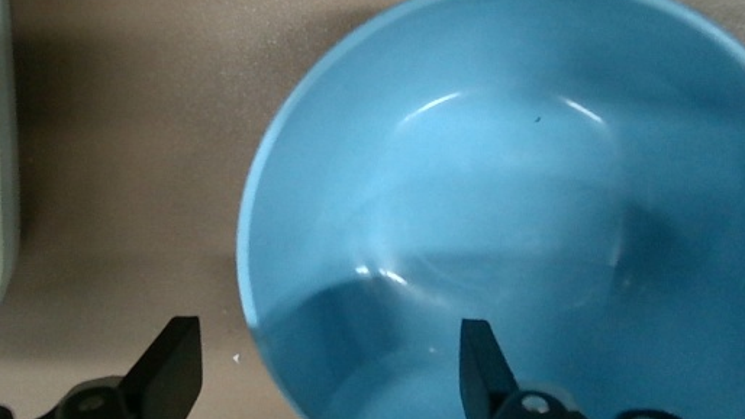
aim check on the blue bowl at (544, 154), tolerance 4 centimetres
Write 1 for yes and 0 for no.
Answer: 0
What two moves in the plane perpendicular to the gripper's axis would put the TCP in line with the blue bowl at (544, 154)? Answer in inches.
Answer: To line the gripper up with the blue bowl at (544, 154) in its own frame, it should move 2.6 inches to the right and 2.4 inches up.
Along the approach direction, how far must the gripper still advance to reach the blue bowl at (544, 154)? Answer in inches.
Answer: For the fingertips to be even with the blue bowl at (544, 154), the arm must advance 0.6 inches.
